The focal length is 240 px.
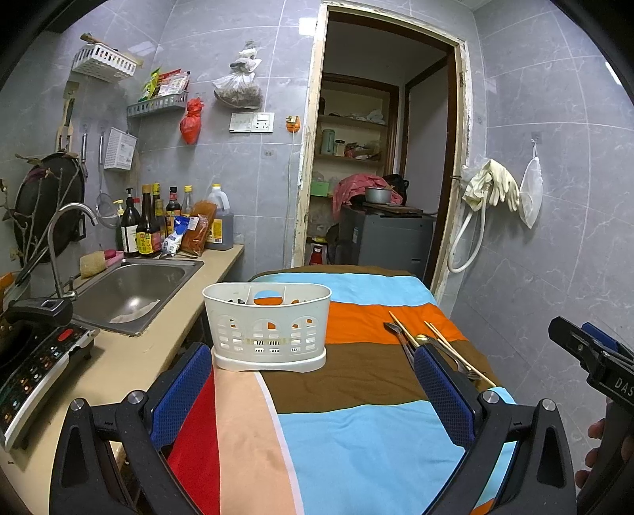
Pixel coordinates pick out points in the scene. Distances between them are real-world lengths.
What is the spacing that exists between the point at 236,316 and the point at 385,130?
2.273 meters

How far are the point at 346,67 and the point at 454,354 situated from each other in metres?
2.388

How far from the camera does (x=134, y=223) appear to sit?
27.30 inches

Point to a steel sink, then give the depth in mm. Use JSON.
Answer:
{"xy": [131, 293], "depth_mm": 691}

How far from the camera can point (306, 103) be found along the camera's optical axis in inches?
30.34

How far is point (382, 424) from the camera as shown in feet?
0.869

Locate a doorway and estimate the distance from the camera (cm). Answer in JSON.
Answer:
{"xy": [380, 158], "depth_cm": 205.1}

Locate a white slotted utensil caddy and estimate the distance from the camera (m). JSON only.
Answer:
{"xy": [267, 326], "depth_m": 0.322}

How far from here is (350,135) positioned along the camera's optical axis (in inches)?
78.91

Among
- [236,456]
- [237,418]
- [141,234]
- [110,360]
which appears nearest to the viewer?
[236,456]

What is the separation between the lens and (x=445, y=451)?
0.210 metres

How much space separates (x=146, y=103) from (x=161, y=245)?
0.593m

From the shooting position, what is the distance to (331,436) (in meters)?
0.249

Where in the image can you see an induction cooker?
(35,361)

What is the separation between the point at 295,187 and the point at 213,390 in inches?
31.08

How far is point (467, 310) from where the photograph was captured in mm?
1019

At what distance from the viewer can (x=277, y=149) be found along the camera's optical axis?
837 millimetres

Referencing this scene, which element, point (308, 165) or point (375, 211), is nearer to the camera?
point (308, 165)

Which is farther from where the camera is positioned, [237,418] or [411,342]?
[411,342]

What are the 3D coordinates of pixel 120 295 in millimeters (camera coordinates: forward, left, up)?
(648, 665, -67)

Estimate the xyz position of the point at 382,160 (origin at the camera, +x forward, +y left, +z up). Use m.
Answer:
(2.032, -0.650, 1.084)
